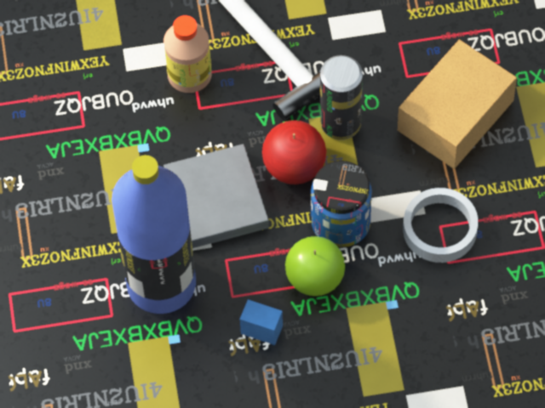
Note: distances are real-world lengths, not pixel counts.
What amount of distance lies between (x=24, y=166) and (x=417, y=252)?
20.60 inches

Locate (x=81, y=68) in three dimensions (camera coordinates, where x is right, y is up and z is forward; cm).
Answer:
(-25.3, 18.0, 320.5)

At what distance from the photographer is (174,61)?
10.240 ft

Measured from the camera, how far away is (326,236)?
3.055 metres

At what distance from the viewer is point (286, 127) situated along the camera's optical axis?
307.7 cm

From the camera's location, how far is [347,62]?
304.6 cm

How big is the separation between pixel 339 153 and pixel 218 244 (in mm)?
203

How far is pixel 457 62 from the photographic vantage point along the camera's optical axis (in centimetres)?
312.6

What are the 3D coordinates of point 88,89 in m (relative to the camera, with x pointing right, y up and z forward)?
(-0.242, 0.151, 3.190)

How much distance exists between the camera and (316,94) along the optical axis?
316.0cm

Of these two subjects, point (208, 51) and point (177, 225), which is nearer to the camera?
point (177, 225)

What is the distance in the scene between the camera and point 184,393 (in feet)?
9.808

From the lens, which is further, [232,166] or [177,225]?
[232,166]

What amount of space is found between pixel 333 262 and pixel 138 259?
25.3cm

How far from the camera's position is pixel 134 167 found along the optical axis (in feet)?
9.131

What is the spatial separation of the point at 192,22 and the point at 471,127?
38.1 cm

